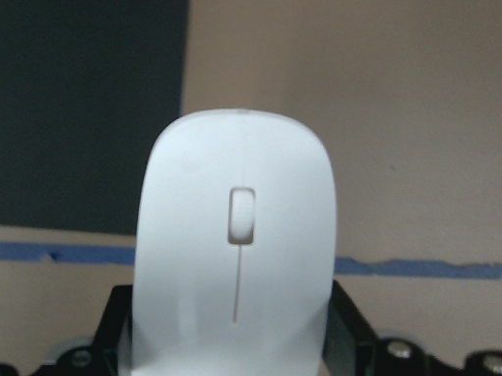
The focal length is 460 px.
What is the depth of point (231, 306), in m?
0.132
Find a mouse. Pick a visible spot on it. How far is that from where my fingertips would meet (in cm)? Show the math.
Where the fingertips would meet: at (224, 307), depth: about 16.0 cm
Mouse: at (237, 216), depth: about 12.9 cm
Ahead = object depth - fingertip depth = 12.9 - 16.0 = -3.1 cm
Right of the fingertips: about 0.2 cm
Down from the fingertips: about -3.7 cm
Total distance = sqrt(ahead^2 + right^2 + down^2) = sqrt((-3.1)^2 + 0.2^2 + (-3.7)^2) = 4.8 cm
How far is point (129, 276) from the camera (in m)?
0.239
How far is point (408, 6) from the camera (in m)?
0.234
